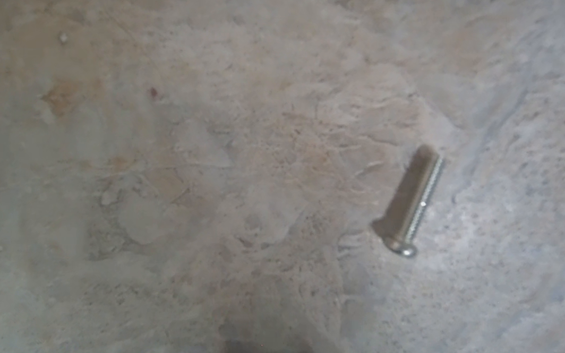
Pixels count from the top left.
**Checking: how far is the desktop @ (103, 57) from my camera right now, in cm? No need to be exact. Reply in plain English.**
Along the camera's viewing axis, the desktop @ (103, 57) is 7 centimeters out.

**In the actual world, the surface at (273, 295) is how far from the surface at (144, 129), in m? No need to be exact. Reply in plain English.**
A straight line from the surface at (273, 295) to the surface at (144, 129) would be 0.05 meters long.

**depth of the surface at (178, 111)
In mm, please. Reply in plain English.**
From the viewpoint of this photo, the surface at (178, 111) is 76 millimeters away.

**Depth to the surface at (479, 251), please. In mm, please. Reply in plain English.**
The estimated depth of the surface at (479, 251) from the camera is 83 millimeters.

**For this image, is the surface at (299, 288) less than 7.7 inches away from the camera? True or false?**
true

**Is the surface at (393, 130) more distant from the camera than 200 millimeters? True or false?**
false

